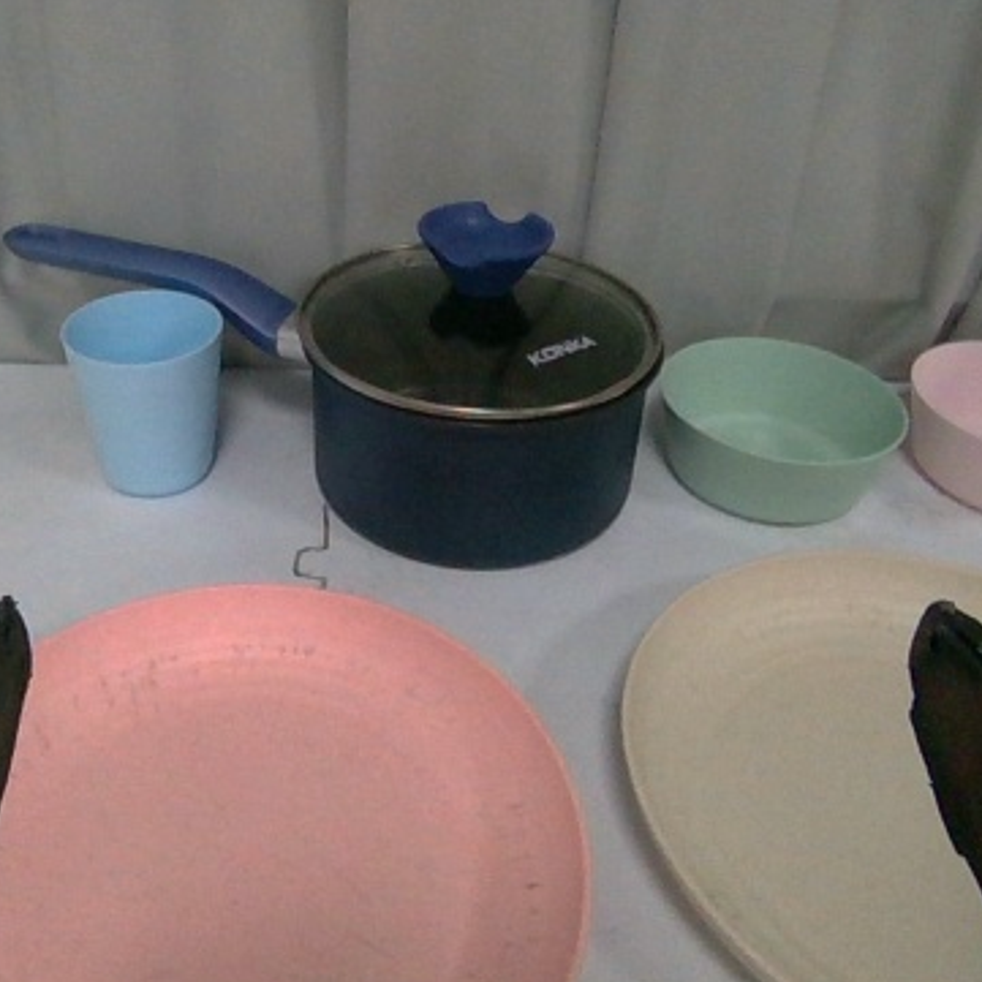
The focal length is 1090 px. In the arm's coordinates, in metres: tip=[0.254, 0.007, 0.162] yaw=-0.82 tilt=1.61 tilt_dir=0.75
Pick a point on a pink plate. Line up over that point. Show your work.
Pink plate: at (270, 803)
Going straight down, the gripper lands: below the image
Gap right in the image ~ -0.030 m
Gap up in the image ~ 0.189 m
Image right, in the arm's axes = (cos(yaw), sin(yaw)) = (cos(-0.82), sin(-0.82)) = (0.682, -0.731)
Image up, in the arm's axes = (-sin(yaw), cos(yaw)) = (0.731, 0.682)
Move = gap right * image right + gap up * image up = -0.030 * (0.682, -0.731) + 0.189 * (0.731, 0.682) = (0.118, 0.151) m
New position = tip + move = (0.254, 0.007) + (0.118, 0.151) = (0.372, 0.158) m
Length of the move = sqrt(0.118**2 + 0.151**2) = 0.192 m
Lined up before the move (within 0.02 m)? 0.192 >= 0.02, so no
